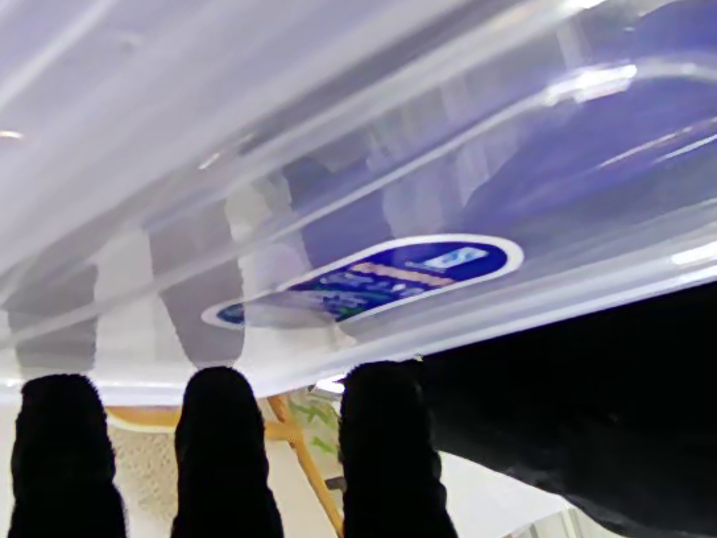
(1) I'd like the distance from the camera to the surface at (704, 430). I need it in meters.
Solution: Depth: 0.200 m.
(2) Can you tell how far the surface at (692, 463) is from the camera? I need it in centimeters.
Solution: Somewhere near 20.0 cm.
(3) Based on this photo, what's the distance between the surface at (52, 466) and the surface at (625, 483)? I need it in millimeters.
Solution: The distance is about 155 mm.
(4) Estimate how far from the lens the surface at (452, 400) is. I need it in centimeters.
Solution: The surface at (452, 400) sits about 21.5 cm away.
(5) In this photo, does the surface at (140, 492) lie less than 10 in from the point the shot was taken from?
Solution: no
